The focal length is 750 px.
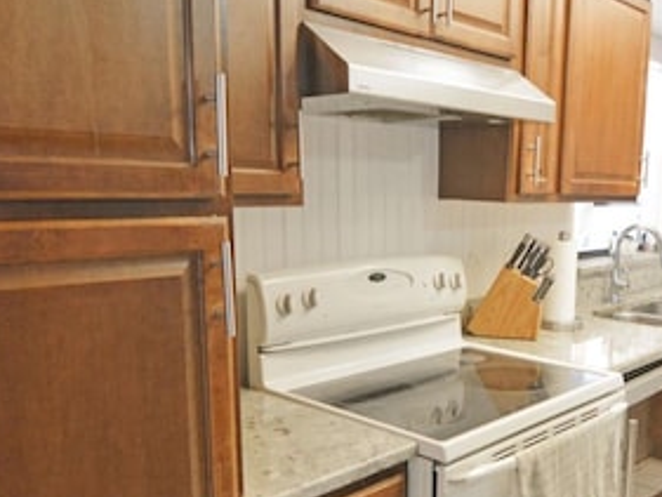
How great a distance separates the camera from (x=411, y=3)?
1.86 meters

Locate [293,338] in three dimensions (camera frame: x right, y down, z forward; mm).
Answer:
(-84, 225, 1905)

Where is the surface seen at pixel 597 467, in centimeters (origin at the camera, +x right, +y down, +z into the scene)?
(67, 56, 178)

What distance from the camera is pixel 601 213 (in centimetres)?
332

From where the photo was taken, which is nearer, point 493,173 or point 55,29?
point 55,29

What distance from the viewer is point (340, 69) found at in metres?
1.59

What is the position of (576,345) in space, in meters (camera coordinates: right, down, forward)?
(0.78, 0.31, 2.27)

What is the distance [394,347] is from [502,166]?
0.63 meters

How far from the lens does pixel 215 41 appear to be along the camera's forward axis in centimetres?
111

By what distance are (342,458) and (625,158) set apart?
172 cm

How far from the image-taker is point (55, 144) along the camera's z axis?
982 mm

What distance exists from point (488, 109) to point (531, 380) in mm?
705

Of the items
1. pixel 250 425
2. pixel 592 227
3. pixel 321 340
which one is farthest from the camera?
pixel 592 227

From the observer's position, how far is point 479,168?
2283 mm

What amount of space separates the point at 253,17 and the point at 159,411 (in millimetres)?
856

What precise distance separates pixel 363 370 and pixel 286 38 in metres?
0.87

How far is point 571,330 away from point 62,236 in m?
1.91

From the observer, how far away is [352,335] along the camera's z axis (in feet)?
6.63

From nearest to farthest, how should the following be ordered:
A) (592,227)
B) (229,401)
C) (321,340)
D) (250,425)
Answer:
1. (229,401)
2. (250,425)
3. (321,340)
4. (592,227)

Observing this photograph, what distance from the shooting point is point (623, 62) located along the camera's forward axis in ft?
8.24

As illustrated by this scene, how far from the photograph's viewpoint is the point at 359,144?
2194 millimetres

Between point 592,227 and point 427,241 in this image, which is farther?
point 592,227

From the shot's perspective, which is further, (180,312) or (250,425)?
(250,425)
